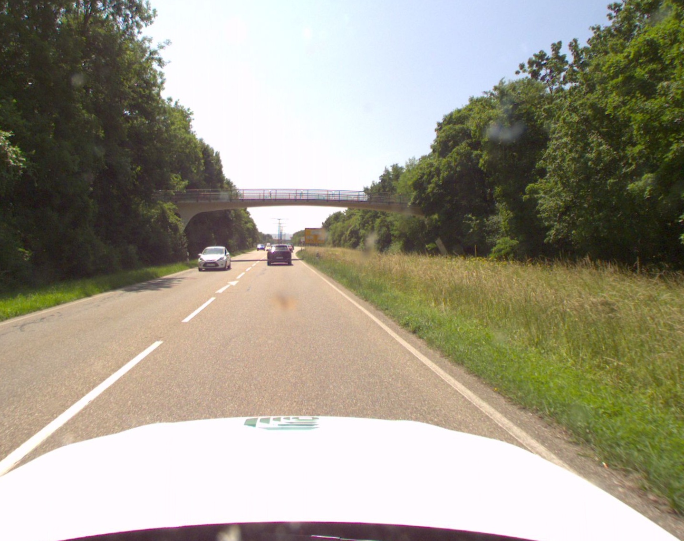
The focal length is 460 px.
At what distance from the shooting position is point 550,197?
90.9 feet

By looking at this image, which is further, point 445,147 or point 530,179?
point 445,147

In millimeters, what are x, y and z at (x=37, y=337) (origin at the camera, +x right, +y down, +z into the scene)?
(-5335, 1168, 7448)

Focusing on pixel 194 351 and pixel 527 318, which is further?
pixel 527 318

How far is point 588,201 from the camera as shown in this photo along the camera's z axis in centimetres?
2660

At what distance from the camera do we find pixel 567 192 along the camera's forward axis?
86.9 feet

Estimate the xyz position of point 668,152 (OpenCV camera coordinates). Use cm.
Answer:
(940, -347, 1496)

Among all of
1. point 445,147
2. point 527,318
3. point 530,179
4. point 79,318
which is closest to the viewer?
point 527,318

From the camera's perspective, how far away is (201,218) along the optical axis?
6071cm

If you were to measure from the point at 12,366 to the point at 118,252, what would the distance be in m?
21.4

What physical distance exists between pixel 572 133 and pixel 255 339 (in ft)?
73.1

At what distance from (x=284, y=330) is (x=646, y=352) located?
503 cm

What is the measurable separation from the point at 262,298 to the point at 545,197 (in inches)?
849

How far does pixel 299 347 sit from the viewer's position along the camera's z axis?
6918 millimetres

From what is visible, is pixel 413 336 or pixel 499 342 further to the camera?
pixel 413 336

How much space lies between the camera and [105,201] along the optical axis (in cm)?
3079

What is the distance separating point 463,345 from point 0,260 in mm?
15871

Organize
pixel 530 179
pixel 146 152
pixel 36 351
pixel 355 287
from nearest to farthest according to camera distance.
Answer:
1. pixel 36 351
2. pixel 355 287
3. pixel 146 152
4. pixel 530 179

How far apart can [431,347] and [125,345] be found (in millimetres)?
4645

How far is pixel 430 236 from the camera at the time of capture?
47514mm

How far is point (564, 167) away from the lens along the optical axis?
24781 millimetres

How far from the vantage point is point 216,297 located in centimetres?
1323

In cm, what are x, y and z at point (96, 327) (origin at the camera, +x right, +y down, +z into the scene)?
(-474, 109, 835)
